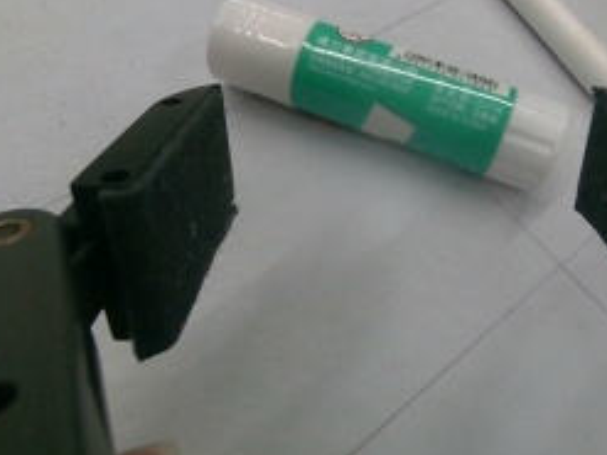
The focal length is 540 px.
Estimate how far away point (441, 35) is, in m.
0.180
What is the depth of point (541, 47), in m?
0.181
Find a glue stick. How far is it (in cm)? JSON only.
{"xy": [384, 92], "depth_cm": 13.7}
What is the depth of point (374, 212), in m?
0.143
